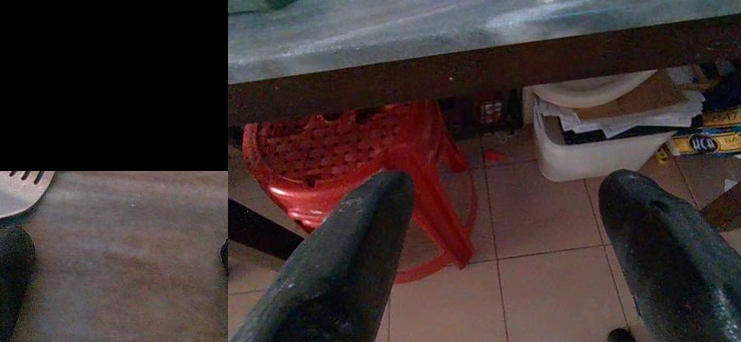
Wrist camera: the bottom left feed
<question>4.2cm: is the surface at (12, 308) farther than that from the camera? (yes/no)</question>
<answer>Yes</answer>
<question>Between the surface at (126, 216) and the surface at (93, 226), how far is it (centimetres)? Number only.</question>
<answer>1.3</answer>
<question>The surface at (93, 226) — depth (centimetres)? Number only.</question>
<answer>10.1</answer>
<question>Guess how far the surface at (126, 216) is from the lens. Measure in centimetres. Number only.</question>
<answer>10.5</answer>
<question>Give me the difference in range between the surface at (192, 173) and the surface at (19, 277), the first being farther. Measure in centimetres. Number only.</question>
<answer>3.5</answer>
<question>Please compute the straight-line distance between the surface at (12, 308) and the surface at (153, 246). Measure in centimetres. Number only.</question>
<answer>4.7</answer>
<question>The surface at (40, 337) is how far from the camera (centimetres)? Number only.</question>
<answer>9.0</answer>
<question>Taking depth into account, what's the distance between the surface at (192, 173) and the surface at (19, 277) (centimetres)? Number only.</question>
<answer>8.1</answer>
